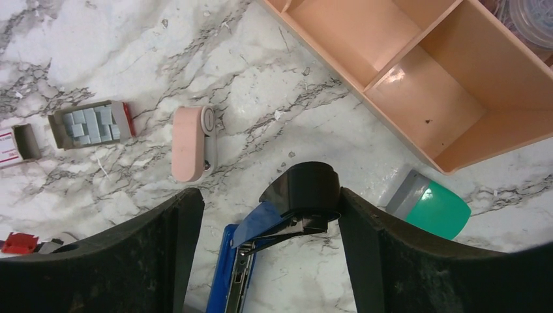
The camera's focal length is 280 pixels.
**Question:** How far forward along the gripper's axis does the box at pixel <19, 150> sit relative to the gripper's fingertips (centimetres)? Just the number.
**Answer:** 10.9

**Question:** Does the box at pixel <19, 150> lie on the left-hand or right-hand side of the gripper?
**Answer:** left

